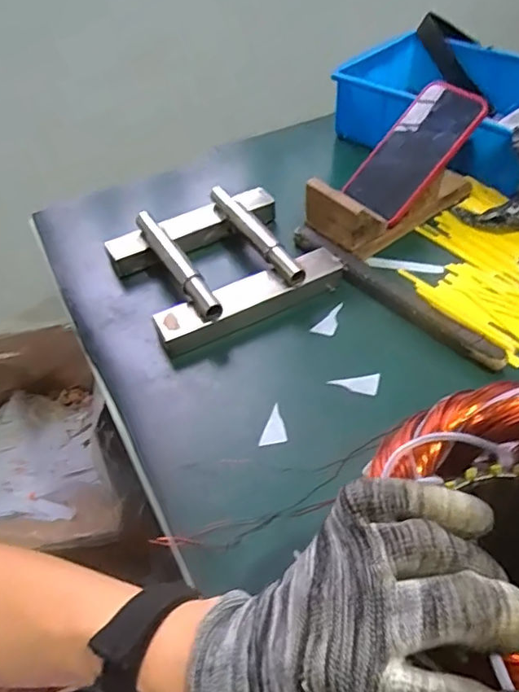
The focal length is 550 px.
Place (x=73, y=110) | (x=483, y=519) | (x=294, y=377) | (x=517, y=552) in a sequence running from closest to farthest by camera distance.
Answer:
1. (x=483, y=519)
2. (x=517, y=552)
3. (x=294, y=377)
4. (x=73, y=110)

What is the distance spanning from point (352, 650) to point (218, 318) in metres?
0.375

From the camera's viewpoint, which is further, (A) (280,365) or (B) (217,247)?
(B) (217,247)

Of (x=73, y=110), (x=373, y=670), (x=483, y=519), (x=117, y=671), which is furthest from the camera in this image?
(x=73, y=110)

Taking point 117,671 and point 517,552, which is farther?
point 517,552

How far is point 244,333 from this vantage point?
542mm

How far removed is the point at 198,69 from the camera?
1.385 metres

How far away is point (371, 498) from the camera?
19.7 centimetres

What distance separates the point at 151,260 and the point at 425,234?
1.012 feet

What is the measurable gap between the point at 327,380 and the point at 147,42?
1.052 meters

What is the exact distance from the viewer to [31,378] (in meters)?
1.093

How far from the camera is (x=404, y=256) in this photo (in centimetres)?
60.5

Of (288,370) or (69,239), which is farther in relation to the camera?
(69,239)

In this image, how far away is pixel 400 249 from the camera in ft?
2.027

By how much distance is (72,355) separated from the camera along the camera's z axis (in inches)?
41.38

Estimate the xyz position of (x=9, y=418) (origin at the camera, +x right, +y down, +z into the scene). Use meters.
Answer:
(-0.488, 0.143, 1.080)

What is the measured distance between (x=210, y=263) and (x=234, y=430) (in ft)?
0.800

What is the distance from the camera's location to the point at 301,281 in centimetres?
54.1

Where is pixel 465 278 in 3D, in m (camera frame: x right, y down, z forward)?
(0.213, -0.068, 0.574)

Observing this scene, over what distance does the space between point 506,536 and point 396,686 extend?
16.3cm

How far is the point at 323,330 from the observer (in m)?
0.538

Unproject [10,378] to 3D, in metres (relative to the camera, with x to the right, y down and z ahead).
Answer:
(-0.482, 0.065, 1.077)

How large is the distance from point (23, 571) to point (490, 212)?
57.0 cm
